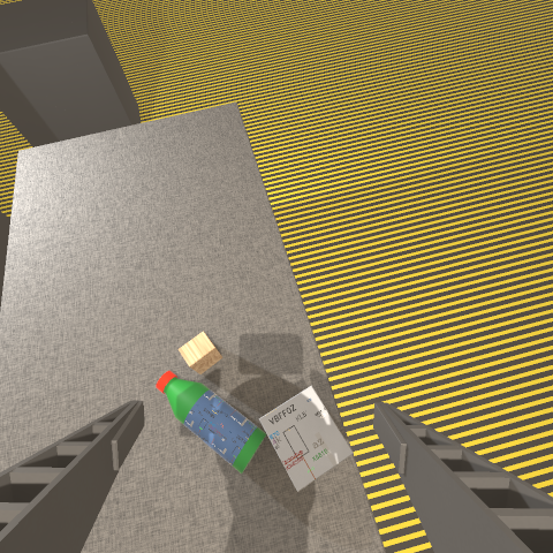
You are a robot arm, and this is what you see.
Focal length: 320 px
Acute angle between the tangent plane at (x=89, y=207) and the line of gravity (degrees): 90°
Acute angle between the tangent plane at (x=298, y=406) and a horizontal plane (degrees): 0°
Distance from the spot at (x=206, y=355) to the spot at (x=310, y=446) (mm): 201 millimetres
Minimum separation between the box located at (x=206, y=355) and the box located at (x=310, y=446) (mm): 114 millimetres
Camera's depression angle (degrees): 65°
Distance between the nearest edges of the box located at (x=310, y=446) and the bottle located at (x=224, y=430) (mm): 6 millimetres
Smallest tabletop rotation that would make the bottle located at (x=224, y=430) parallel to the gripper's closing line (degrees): 35°
